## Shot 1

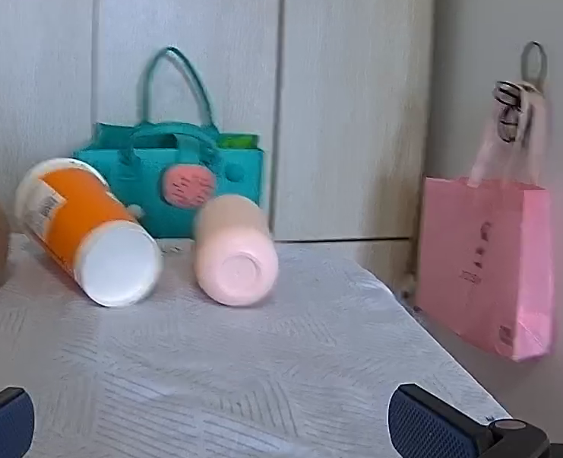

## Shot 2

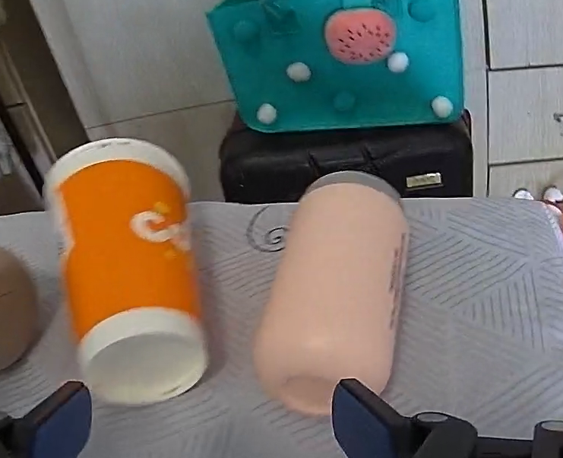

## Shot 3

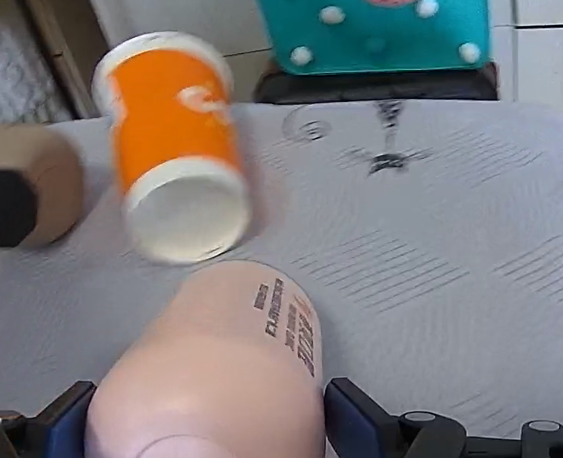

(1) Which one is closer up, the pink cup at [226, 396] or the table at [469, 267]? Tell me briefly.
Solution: the pink cup
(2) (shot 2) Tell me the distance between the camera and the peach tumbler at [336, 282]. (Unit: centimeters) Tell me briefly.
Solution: 23.9 centimetres or so.
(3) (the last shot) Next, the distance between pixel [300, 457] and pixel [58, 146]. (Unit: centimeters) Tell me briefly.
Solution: Looks like 26.5 centimetres.
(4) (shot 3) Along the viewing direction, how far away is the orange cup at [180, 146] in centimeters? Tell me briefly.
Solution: The orange cup at [180, 146] sits about 27.5 centimetres away.
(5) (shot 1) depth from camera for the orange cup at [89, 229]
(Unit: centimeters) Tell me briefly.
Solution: The depth is 37.4 centimetres.
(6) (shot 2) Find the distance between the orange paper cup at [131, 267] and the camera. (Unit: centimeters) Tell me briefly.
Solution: 26.1 centimetres.
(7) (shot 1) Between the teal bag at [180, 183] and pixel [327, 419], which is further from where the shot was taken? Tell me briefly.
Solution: the teal bag at [180, 183]
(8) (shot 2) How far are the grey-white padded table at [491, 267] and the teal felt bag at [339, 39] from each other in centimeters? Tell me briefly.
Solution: About 38.8 centimetres apart.
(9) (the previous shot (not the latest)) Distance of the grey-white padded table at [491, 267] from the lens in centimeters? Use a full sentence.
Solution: The camera is 30.8 centimetres from the grey-white padded table at [491, 267].
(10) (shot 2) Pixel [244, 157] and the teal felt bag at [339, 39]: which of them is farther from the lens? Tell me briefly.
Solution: pixel [244, 157]
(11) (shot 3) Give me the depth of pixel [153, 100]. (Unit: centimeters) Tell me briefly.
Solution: Approximately 30.1 centimetres.
